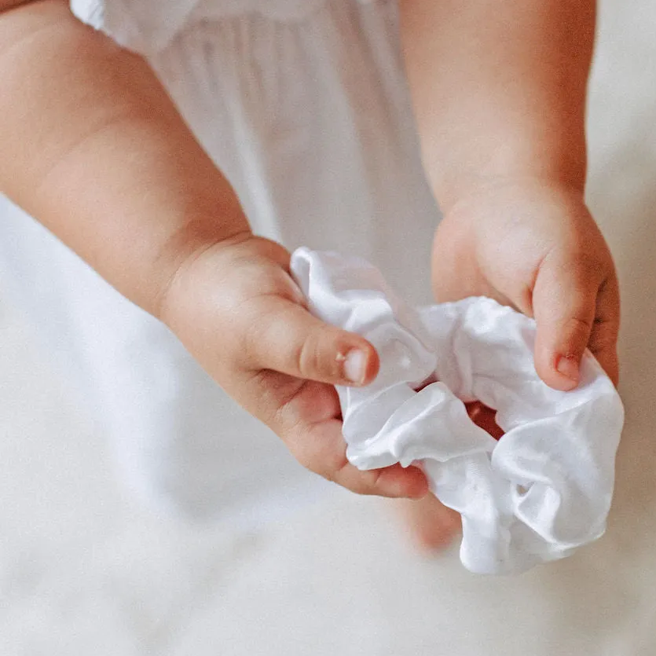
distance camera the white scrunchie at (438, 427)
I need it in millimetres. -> About 420 mm.
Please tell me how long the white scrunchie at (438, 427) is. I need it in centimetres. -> About 10.5 cm.
